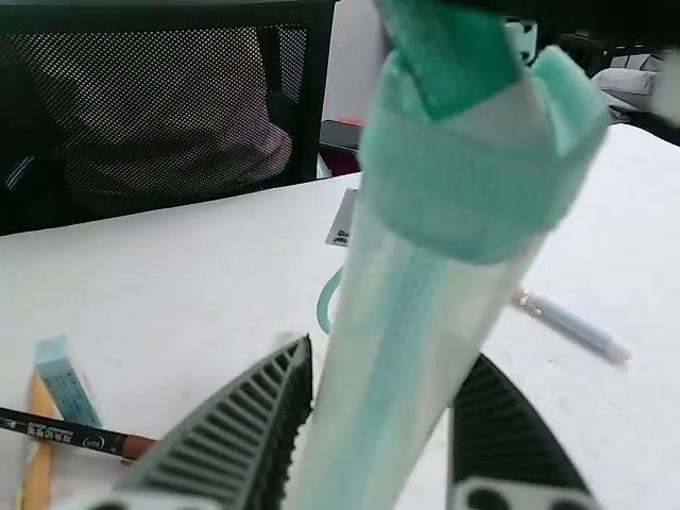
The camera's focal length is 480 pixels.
In camera coordinates, the surface at [496, 155] has a depth of 0.069 m.
In camera coordinates, the surface at [419, 92] has a depth of 0.070 m.
In camera coordinates, the surface at [505, 489] has a depth of 0.081 m.
In camera coordinates, the surface at [192, 240] has a depth of 0.444 m.
